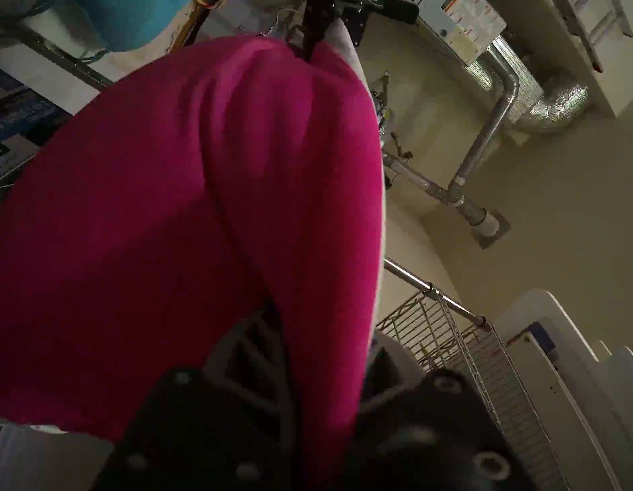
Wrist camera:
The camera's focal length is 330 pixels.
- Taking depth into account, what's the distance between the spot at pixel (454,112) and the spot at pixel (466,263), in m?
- 1.296 meters.
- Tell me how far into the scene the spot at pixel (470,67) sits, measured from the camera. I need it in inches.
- 77.7 inches.
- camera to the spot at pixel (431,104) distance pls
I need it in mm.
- 2641 millimeters.
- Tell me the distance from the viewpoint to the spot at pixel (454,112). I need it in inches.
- 105.9 inches.
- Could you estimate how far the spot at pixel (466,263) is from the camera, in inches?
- 102.9 inches.
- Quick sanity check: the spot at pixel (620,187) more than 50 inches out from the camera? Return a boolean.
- True
